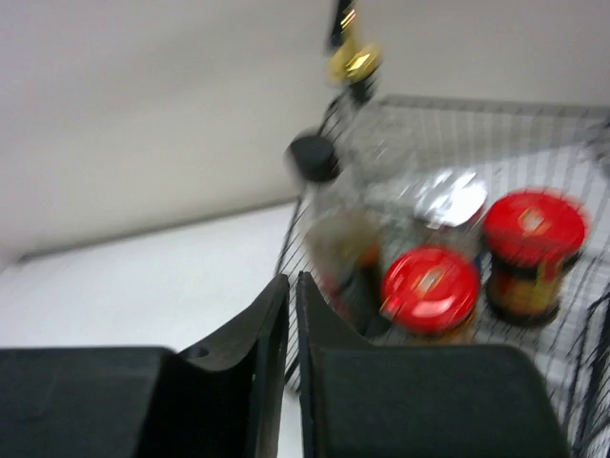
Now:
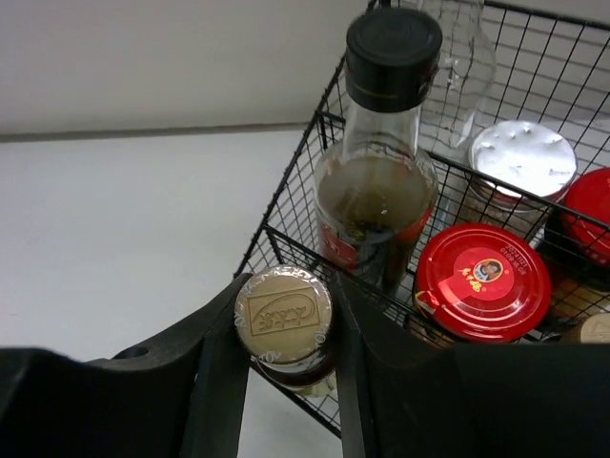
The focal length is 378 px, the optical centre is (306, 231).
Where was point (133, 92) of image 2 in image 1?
[175, 195]
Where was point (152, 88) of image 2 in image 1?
[189, 190]
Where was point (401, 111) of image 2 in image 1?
[330, 184]
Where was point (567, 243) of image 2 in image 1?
[491, 251]
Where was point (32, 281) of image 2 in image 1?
hidden
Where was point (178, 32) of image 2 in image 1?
[205, 147]
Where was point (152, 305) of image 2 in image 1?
hidden
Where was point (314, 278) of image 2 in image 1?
moved
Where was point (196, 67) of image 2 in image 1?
[221, 168]
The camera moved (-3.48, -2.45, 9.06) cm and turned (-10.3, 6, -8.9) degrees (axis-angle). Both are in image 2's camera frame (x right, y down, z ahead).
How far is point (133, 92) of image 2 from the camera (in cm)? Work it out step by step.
Same point in image 1: (175, 195)
Lens distortion: small
With the camera's turn undone = (175, 195) rotated by (10.3, -6, 8.9) degrees = (136, 96)
Disparity in y = 96 - 92 = 4 px, too small to triangulate
Depth ≈ 51.9 cm
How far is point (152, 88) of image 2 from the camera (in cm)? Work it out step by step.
Same point in image 1: (189, 190)
Lens distortion: small
With the camera's turn undone = (189, 190) rotated by (10.3, -6, 8.9) degrees = (152, 94)
Disparity in y = 94 - 88 = 6 px, too small to triangulate
Depth ≈ 51.2 cm
